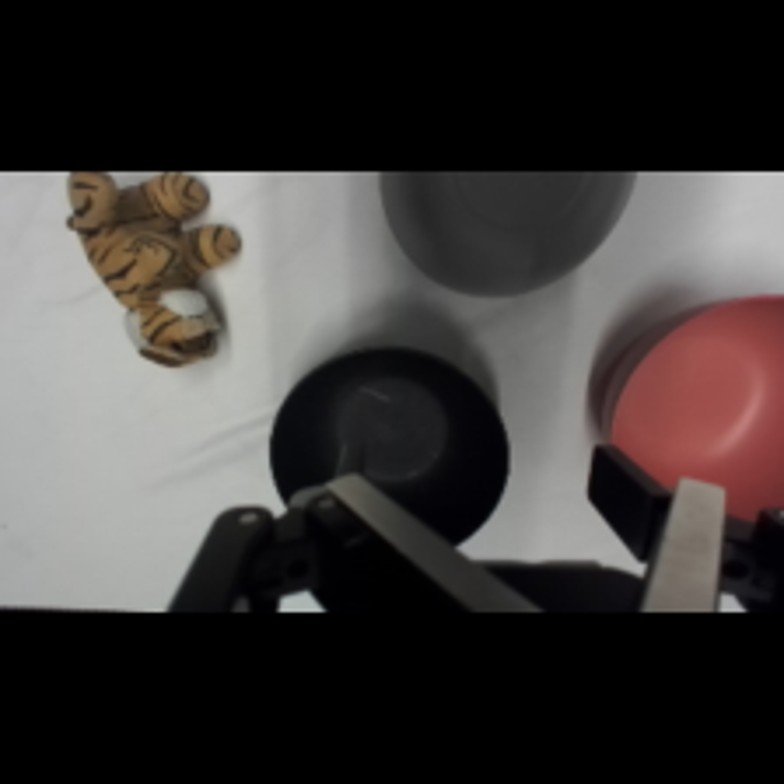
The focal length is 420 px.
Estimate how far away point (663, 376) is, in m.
0.34
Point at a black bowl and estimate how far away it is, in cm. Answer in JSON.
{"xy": [390, 439], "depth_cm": 36.8}
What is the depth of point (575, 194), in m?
0.25
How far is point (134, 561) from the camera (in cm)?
42.6
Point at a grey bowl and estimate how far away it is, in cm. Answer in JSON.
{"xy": [505, 229], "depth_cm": 25.7}
